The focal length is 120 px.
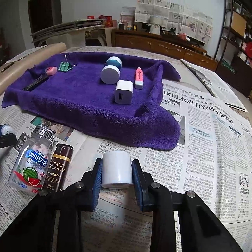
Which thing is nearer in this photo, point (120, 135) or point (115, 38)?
point (120, 135)

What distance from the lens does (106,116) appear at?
125 mm

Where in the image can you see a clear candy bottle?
[32, 155]

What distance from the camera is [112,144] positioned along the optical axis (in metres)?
0.143

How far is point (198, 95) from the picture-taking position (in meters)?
0.235

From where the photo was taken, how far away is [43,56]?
14.03 inches

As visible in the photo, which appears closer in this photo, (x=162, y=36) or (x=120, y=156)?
(x=120, y=156)

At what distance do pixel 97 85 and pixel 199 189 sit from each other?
0.236m

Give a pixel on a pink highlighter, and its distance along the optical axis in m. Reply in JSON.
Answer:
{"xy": [139, 78], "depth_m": 0.220}

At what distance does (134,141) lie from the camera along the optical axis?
138 mm

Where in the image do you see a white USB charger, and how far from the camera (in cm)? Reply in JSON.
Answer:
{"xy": [123, 92], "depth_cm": 16.9}

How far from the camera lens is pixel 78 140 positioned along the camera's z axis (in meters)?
0.143

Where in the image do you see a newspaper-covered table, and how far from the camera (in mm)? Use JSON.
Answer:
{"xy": [212, 135], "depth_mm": 163}

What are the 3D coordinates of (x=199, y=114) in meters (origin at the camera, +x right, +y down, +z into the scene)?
(0.140, -0.024, 0.195)

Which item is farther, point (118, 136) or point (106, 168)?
point (118, 136)

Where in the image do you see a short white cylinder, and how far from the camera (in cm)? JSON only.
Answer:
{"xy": [117, 168], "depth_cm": 9.7}

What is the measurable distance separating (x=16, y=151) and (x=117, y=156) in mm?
155

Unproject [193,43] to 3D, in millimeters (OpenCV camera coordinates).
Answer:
(1110, -1326, 1340)

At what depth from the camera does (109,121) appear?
12.7 cm

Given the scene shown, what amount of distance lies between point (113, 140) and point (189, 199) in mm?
109

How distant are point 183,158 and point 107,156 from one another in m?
0.097

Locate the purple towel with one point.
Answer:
(85, 103)

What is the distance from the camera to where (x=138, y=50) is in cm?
42.9
